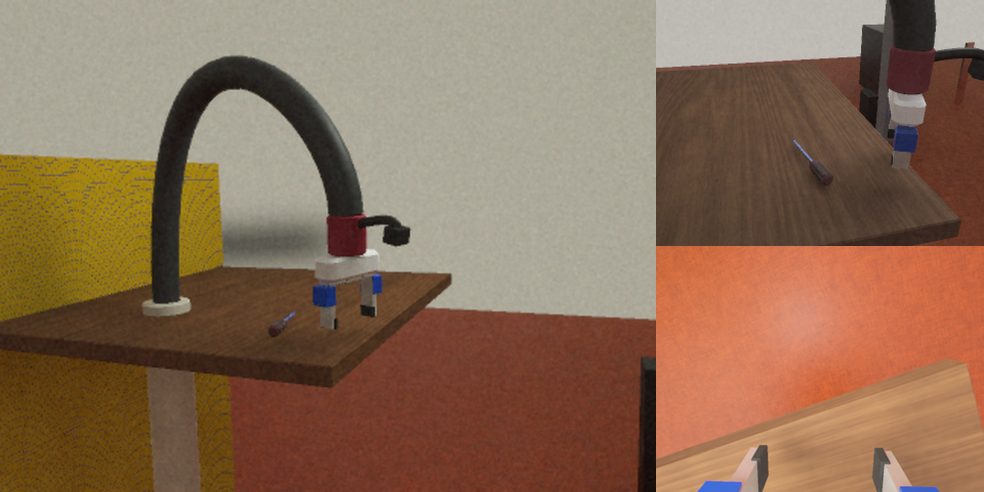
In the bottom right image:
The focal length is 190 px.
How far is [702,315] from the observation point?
1.086 meters

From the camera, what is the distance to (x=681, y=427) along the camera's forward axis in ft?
4.045

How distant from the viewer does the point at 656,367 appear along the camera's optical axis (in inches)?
45.66

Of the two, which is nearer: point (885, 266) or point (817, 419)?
point (817, 419)

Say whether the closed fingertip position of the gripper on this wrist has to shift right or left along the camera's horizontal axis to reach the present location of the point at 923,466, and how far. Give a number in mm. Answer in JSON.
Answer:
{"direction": "right", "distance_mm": 91}

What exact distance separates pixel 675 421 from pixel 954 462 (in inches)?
60.43

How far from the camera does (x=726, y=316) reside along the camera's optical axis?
108.0 cm

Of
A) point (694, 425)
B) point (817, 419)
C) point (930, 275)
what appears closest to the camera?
point (817, 419)

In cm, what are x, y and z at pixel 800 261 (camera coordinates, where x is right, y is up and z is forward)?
(-10.6, 58.3, 100.6)

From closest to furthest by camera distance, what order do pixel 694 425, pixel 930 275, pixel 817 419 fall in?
pixel 817 419, pixel 930 275, pixel 694 425

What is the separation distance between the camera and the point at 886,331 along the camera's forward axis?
1.055 meters

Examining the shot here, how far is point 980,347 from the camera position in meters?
1.049

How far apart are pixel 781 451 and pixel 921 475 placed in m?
0.127

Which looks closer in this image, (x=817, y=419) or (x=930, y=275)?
(x=817, y=419)

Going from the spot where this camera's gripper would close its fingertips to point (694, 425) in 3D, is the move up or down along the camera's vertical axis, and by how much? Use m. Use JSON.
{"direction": "down", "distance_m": 0.307}

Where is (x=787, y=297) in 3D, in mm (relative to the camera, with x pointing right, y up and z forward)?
(-183, 403, 1045)

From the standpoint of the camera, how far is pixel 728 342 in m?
1.109

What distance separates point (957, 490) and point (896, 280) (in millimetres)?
1063

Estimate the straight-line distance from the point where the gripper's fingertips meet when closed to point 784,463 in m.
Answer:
0.050

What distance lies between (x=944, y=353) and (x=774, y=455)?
3.889 feet

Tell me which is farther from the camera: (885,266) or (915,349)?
(915,349)

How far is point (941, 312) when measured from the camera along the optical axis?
1023 millimetres

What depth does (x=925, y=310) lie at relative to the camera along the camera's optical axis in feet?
3.362

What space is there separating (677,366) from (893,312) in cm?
133.7

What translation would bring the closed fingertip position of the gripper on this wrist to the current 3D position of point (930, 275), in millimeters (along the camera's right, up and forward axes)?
(588, 567, 854)

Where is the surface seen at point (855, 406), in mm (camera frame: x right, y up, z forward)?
(31, -32, 156)

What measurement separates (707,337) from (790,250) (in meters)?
0.692
